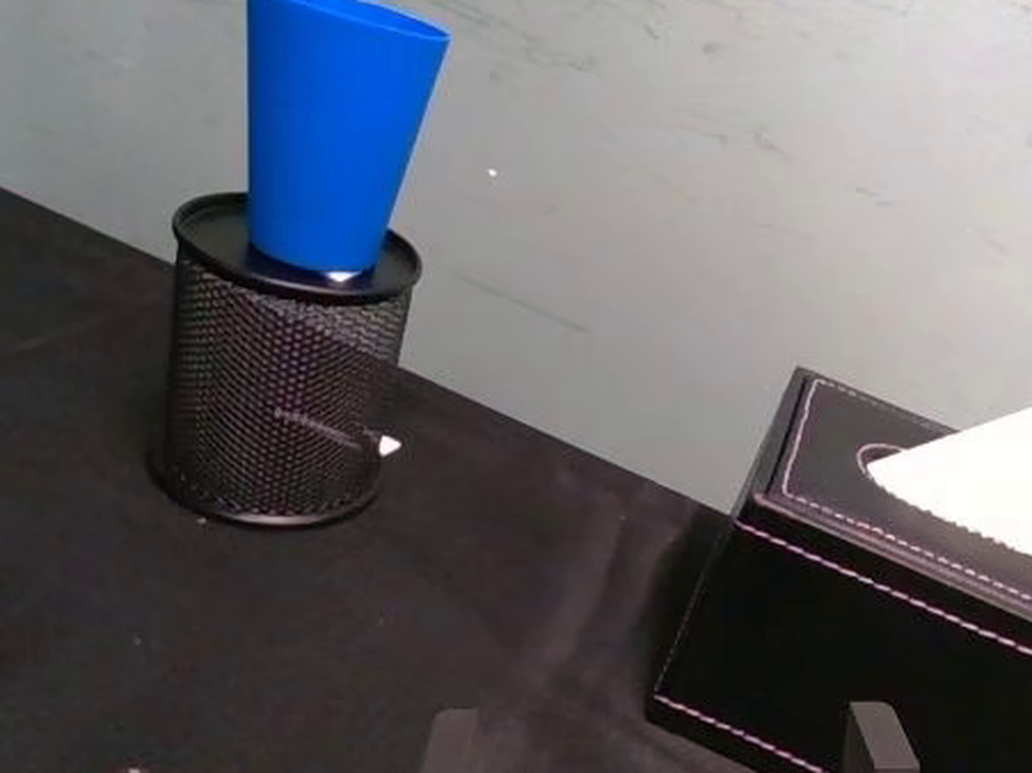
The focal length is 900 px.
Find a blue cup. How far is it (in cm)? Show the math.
Position in the image: (342, 67)
Edge pixels: (248, 106), (409, 158)
Span in pixels = sqrt((409 - 248)**2 + (158 - 106)**2) = 169 px
Real span ~ 5.1 cm
Distance = focal length * real span / span in pixels = 900 * 5.1 / 169 = 27.2 cm
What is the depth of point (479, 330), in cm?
75.2
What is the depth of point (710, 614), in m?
0.281
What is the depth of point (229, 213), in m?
0.317
